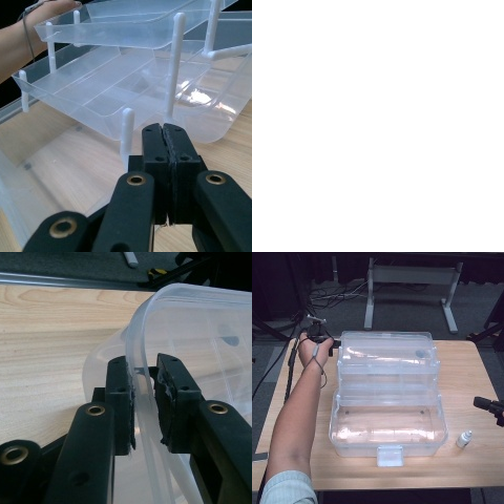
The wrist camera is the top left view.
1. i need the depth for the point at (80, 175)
368 millimeters
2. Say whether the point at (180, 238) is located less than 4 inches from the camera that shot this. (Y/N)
N
